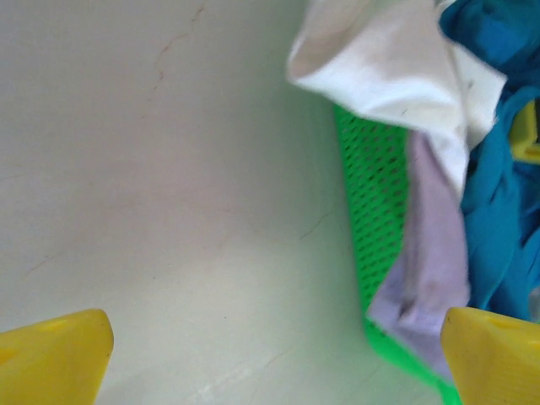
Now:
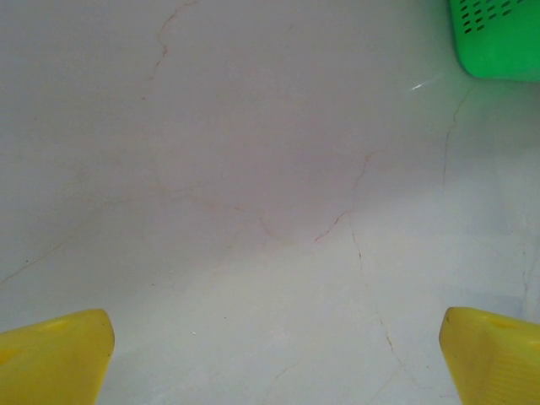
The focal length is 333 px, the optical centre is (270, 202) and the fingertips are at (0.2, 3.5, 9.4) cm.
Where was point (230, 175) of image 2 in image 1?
[221, 182]
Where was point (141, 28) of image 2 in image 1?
[140, 57]
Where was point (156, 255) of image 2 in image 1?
[155, 252]
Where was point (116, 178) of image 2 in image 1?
[119, 186]
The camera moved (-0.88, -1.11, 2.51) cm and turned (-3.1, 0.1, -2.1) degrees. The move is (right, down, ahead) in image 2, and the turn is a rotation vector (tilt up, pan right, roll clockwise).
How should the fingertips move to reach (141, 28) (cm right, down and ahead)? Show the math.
Match in image 1: (140, 57)
Lens distortion: small
Without the rotation = (140, 57) rotated by (3.1, -0.1, 2.1) degrees = (142, 30)
Shift in y = 30 - 28 = 2 px, too small to triangulate
Estimated depth ~ 17.7 cm
Right of the camera ~ -7.0 cm
Down from the camera ~ -9.4 cm
From the fingertips = (right, down, depth) - fingertips = (-7.0, -9.4, 17.7) - (0.2, 3.5, 9.4) = (-7.2, -12.9, 8.3) cm
Would closing now pinch that exact spot? no
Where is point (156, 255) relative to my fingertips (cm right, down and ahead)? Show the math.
Match in image 1: (155, 252)
Lens distortion: small
Without the rotation = (155, 252) rotated by (3.1, -0.1, 2.1) degrees = (154, 230)
Shift in y = 230 - 255 = -25 px
Pixels from centre = 230 - 202 = 28 px
Depth = (focal length * move down - pixels from centre * move ahead) / shift = (333 * (-1.11) - 28 * 2.51) / (-25) = (-369.63 - 70.28) / (-25) = -439.91 / (-25) = 17.6 cm
Right of the camera = (x - centre x) * depth / focal length = (156 - 270) * 17.6 / 333 = -6.0 cm
Down from the camera = (y - centre y) * depth / focal length = (255 - 202) * 17.6 / 333 = 2.8 cm
From the fingertips = (right, down, depth) - fingertips = (-6.0, 2.8, 17.6) - (0.2, 3.5, 9.4) = (-6.2, -0.7, 8.2) cm
Would closing now pinch that exact spot? no
